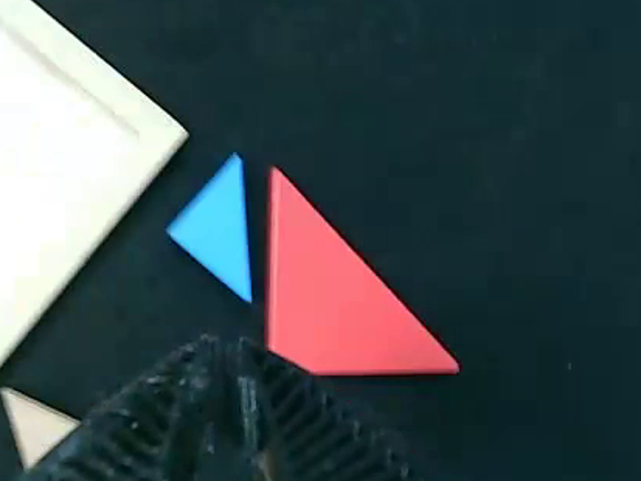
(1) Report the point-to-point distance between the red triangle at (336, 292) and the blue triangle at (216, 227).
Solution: 4.7 cm.
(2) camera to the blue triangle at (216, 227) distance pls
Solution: 22.7 cm.
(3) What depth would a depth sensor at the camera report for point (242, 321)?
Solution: 23.6 cm.
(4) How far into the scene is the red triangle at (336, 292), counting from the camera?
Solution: 24.1 cm.
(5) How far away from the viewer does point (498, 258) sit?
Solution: 26.4 cm.
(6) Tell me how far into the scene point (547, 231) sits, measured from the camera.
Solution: 26.9 cm.
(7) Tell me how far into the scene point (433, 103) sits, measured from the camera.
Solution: 25.8 cm.
